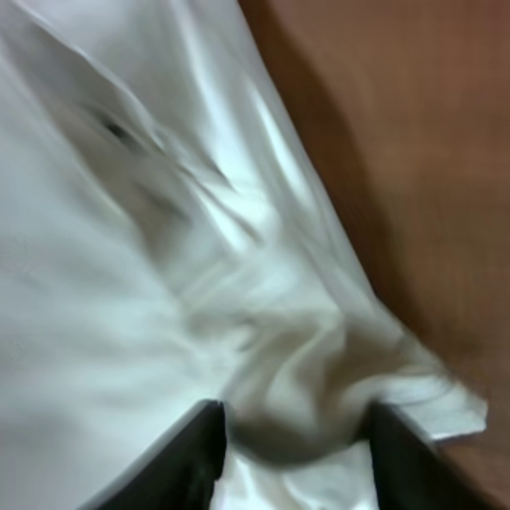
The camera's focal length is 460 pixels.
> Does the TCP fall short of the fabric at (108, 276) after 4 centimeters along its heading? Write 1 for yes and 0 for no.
1
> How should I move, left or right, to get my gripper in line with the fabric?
Left.
